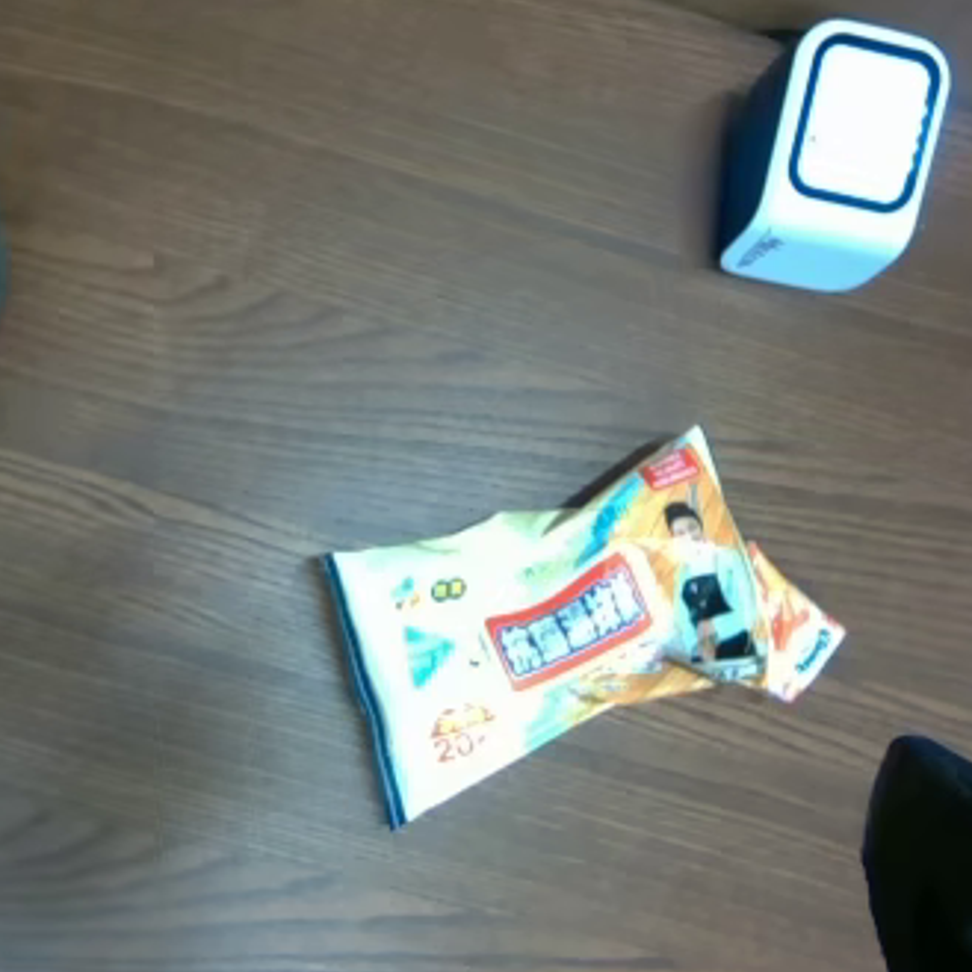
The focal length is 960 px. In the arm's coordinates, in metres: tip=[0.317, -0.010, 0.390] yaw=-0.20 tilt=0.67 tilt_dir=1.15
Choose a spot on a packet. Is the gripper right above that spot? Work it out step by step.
Packet: at (550, 615)
Spot straight below the gripper: (208, 671)
Gap right in the image ≈ 0.165 m
Gap up in the image ≈ 0.028 m
Image right, in the arm's axes = (cos(yaw), sin(yaw)) = (cos(-0.20), sin(-0.20)) = (0.980, -0.199)
Image up, in the arm's axes = (-sin(yaw), cos(yaw)) = (0.199, 0.980)
Move = gap right · image right + gap up · image up = 0.165 · (0.980, -0.199) + 0.028 · (0.199, 0.980) = (0.167, -0.005) m
New position = tip + move = (0.317, -0.010) + (0.167, -0.005) = (0.484, -0.015) m
Distance to move = √(0.167² + (-0.005)²) = 0.167 m
Lined up (within 0.02 m)? 0.167 ≥ 0.02, so no
